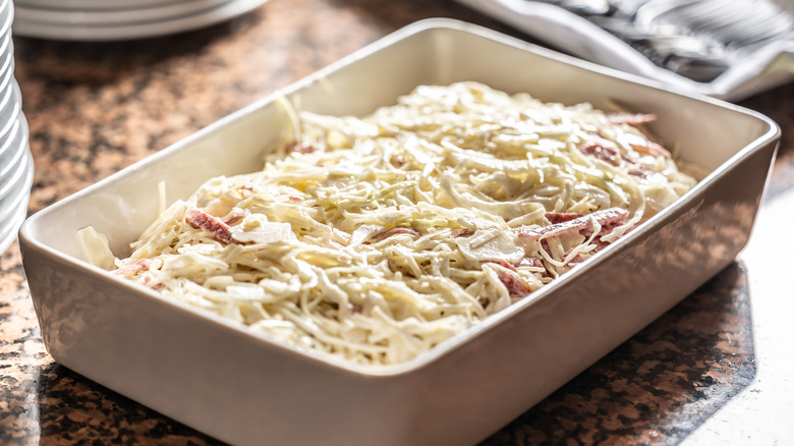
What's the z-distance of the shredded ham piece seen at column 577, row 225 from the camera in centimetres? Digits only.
71.4
